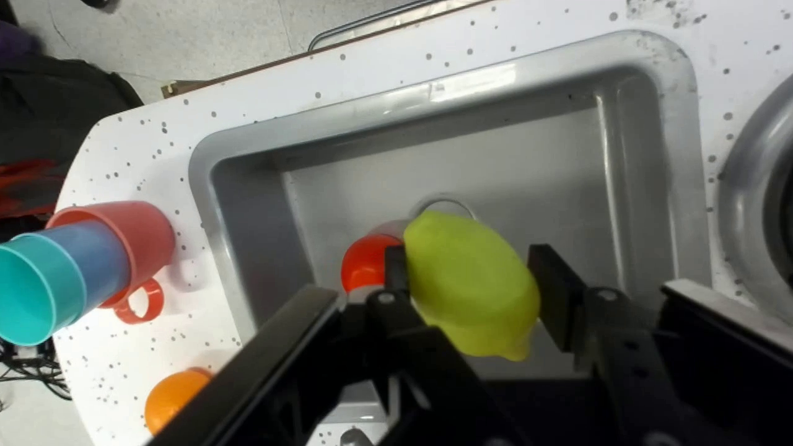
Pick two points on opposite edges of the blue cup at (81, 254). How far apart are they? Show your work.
Real size ~ 4.2 cm
Edges: (57, 226), (115, 293)
Size in pixels = sqrt((115 - 57)**2 + (293 - 226)**2) = 89 px
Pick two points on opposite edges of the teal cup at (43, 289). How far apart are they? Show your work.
Real size ~ 4.7 cm
Edges: (43, 240), (43, 341)
Size in pixels = 341 - 240 = 101 px
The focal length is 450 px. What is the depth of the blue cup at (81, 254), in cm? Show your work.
Distance = focal length * real size / size in pixels = 450 * 4.2 / 89 = 21.2 cm
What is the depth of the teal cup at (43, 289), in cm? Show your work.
Distance = focal length * real size / size in pixels = 450 * 4.7 / 101 = 20.9 cm
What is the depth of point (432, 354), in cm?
9.0
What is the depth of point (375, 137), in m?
0.296
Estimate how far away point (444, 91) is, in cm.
21.1
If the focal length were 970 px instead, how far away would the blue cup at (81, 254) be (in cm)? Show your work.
Distance = focal length * real size / size in pixels = 970 * 4.2 / 89 = 45.8 cm
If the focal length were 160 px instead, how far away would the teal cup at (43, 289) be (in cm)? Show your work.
Distance = focal length * real size / size in pixels = 160 * 4.7 / 101 = 7.4 cm
